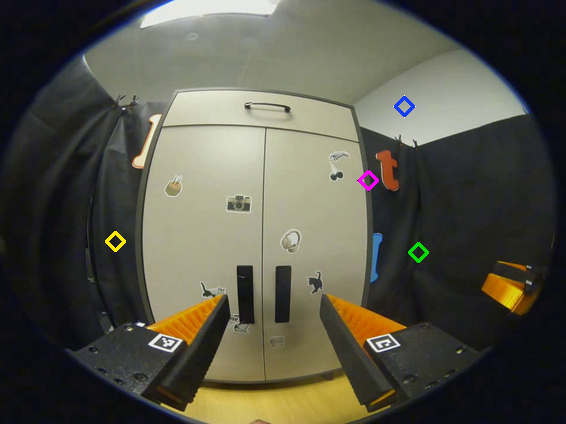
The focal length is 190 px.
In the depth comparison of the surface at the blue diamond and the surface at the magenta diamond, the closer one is the surface at the magenta diamond.
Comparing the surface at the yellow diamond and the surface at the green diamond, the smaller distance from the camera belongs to the surface at the yellow diamond.
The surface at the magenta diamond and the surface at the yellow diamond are 94.2 centimeters apart.
